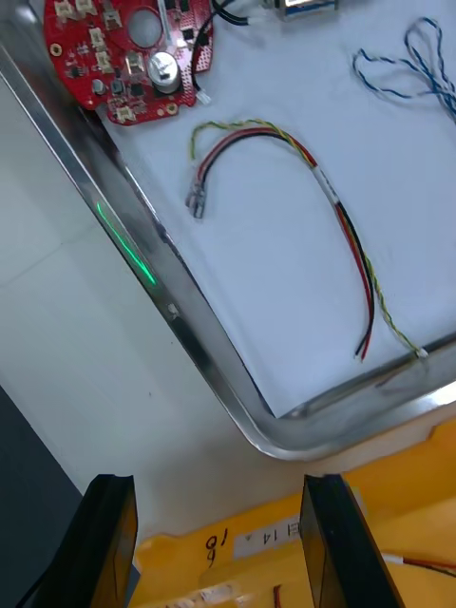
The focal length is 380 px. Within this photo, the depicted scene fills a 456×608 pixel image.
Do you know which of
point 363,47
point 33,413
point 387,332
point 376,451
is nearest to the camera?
point 363,47

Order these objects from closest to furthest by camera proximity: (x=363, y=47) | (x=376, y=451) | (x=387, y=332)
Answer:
(x=363, y=47), (x=387, y=332), (x=376, y=451)

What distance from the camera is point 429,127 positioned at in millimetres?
202

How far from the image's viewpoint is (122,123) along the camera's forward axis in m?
0.212

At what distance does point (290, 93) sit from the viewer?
0.206m

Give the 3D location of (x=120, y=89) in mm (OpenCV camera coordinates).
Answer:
(-55, -119, 206)

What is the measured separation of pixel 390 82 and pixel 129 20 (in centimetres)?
14.5

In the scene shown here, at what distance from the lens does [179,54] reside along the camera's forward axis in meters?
0.204

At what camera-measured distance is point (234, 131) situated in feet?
0.704

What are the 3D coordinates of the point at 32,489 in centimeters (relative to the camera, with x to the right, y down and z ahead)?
(-15.3, 15.2, 30.3)

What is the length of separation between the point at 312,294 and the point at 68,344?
17.3 cm

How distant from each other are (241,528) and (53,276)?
22.3 centimetres

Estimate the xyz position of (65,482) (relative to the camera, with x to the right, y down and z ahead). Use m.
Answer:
(-0.125, 0.144, 0.301)

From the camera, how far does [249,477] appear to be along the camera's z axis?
278 mm

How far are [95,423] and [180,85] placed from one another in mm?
237

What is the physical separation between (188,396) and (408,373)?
0.146 meters

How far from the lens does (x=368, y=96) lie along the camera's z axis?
0.202 m

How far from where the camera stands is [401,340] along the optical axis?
23.4 centimetres

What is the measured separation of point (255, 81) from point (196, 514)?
12.02 inches

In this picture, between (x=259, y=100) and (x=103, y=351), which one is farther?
(x=103, y=351)

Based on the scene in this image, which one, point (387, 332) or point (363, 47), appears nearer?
point (363, 47)

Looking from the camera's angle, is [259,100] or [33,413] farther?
[33,413]

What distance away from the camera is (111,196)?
210 millimetres
